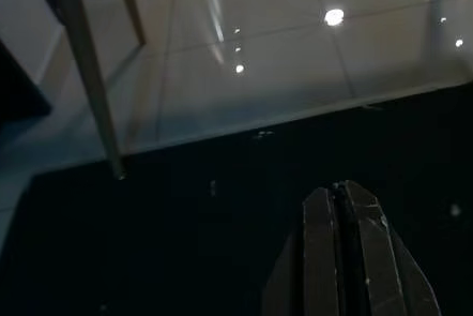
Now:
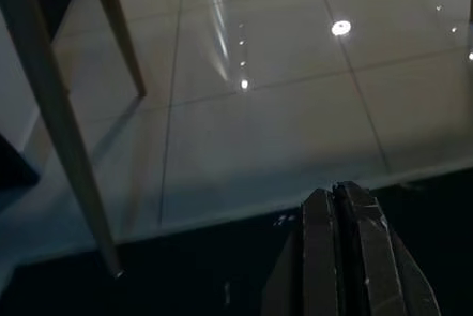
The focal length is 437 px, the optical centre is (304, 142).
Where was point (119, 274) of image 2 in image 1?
[122, 177]
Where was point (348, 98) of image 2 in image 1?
[323, 43]
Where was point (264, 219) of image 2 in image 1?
[247, 133]
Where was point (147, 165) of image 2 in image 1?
[147, 97]
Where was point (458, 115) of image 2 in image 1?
[417, 54]
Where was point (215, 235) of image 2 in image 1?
[205, 146]
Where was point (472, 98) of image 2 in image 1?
[430, 41]
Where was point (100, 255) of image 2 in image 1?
[107, 162]
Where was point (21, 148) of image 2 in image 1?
[37, 81]
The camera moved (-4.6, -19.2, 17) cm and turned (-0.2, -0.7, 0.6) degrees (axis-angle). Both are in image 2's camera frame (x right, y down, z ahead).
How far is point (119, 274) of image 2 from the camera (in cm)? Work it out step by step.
In image 1: (122, 177)
Lens distortion: small
Without the rotation = (122, 177) rotated by (0.2, 0.7, -0.6) degrees = (129, 177)
Disparity in y = 177 - 274 = -97 px
Pixels from centre = 177 - 142 = 35 px
Depth = (focal length × move down - pixels from centre × move ahead) / disparity = (437 × (-19.2) - 35 × 17) / (-97) = (-8390.4 - 595) / (-97) = -8985.4 / (-97) = 92.6 cm
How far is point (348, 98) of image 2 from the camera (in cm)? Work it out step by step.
In image 1: (323, 43)
Lens distortion: small
Without the rotation = (323, 43) rotated by (0.2, 0.7, -0.6) degrees = (327, 41)
Disparity in y = 41 - 98 = -57 px
Pixels from centre = 41 - 142 = -101 px
Depth = (focal length × move down - pixels from centre × move ahead) / disparity = (437 × (-19.2) - (-101) × 17) / (-57) = (-8390.4 - (-1717)) / (-57) = -6673.4 / (-57) = 117.1 cm
